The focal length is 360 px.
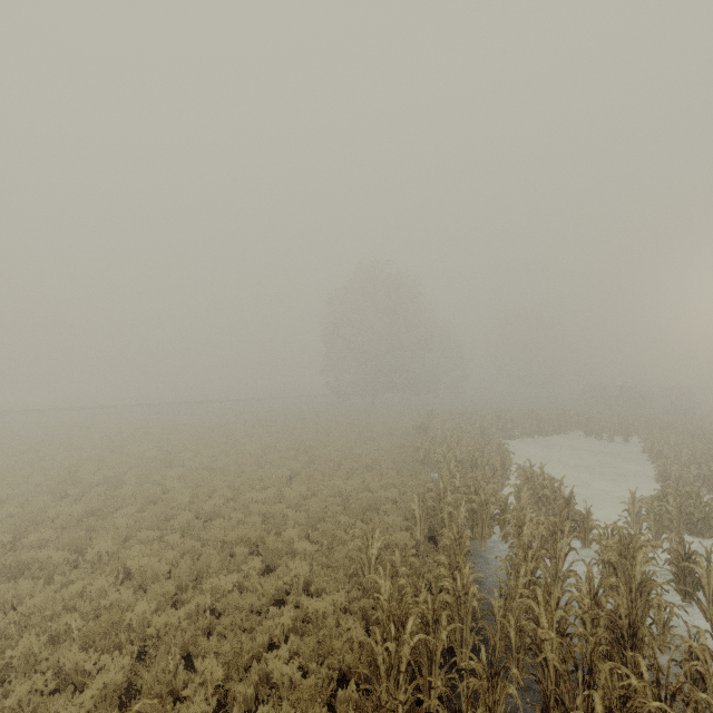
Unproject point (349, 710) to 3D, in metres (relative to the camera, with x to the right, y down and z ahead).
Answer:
(-0.11, 5.22, 5.26)

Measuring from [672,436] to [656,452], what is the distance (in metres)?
3.99

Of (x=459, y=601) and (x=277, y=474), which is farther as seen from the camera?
(x=277, y=474)

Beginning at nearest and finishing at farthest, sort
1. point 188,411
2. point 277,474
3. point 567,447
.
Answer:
point 277,474, point 567,447, point 188,411

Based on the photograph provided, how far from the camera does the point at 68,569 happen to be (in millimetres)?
8562

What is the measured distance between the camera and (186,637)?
6336 mm

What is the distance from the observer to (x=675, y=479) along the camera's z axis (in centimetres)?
1488

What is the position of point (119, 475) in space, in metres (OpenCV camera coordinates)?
(-10.53, 5.28, 15.85)

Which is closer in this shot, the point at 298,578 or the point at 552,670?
the point at 552,670

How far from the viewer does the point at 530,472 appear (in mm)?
13445

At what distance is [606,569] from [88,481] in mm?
17129

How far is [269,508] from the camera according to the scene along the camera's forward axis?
1118cm

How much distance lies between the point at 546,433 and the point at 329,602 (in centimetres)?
2593

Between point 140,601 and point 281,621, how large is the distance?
3.06 meters

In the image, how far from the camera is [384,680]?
5.20 meters

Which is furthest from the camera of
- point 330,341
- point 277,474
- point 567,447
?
point 330,341

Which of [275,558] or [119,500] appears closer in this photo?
[275,558]

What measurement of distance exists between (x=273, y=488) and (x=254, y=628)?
7310 mm

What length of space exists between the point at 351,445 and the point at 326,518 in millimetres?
11338

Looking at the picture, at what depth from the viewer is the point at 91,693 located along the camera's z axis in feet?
16.3
